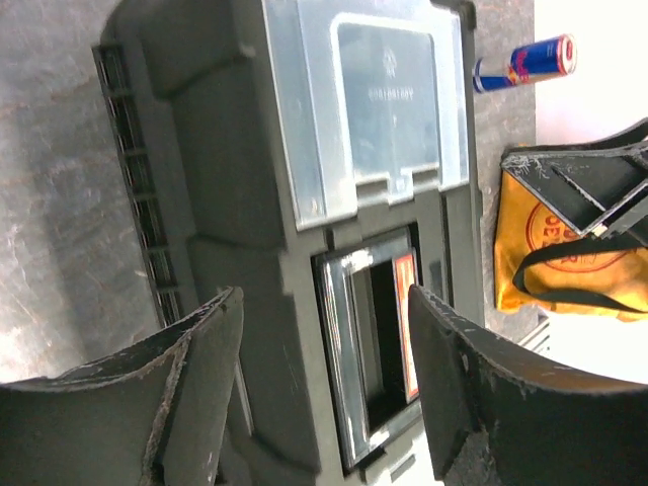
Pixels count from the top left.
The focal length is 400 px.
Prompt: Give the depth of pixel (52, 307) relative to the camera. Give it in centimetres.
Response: Close to 29.2 centimetres.

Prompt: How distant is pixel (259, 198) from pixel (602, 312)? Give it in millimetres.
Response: It comes to 708 millimetres.

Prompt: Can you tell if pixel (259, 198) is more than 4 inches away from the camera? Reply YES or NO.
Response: YES.

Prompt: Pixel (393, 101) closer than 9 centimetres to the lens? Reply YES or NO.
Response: NO.

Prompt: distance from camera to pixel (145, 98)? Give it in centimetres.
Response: Maybe 20.8 centimetres.

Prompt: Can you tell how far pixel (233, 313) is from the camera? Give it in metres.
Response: Around 0.133 metres.

